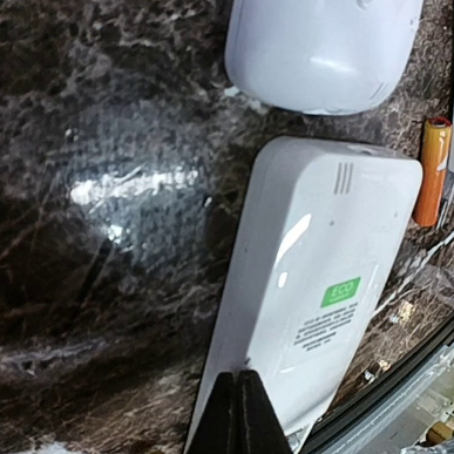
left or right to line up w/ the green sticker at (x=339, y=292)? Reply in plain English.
Should be right.
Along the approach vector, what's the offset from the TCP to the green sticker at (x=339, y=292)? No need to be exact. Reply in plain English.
The green sticker at (x=339, y=292) is 17 mm ahead.
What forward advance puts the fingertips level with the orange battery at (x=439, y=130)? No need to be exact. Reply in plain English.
The orange battery at (x=439, y=130): 60 mm.
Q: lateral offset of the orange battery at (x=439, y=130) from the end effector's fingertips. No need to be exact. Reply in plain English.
Probably 70 mm right.
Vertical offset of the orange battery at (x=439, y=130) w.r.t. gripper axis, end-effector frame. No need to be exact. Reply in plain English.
Nudge it 49 mm up.
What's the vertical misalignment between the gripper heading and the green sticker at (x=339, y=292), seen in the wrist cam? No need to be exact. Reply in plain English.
The green sticker at (x=339, y=292) is 17 mm up.
